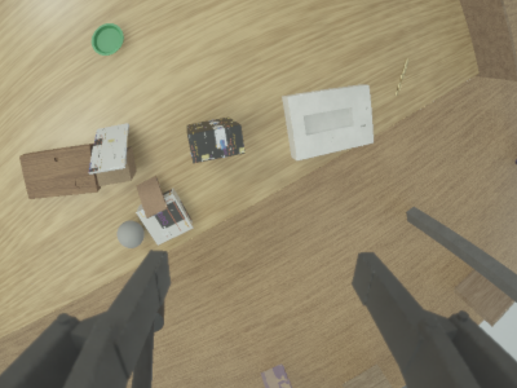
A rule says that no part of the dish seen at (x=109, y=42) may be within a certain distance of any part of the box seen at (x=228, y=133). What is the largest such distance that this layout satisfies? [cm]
about 19.3cm
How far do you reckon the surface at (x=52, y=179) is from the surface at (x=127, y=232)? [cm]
about 18.8cm
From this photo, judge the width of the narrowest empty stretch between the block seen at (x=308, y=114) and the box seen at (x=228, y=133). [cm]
about 11.2cm
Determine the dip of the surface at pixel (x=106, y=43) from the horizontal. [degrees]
about 2 degrees
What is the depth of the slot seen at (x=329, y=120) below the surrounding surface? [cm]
about 1.6cm
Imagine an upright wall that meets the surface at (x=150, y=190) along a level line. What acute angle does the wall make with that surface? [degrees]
about 45 degrees
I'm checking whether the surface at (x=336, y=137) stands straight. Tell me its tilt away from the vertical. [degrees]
about 89 degrees
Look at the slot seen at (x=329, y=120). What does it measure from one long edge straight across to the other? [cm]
about 4.0cm
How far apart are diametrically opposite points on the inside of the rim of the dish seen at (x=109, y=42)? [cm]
about 5.4cm
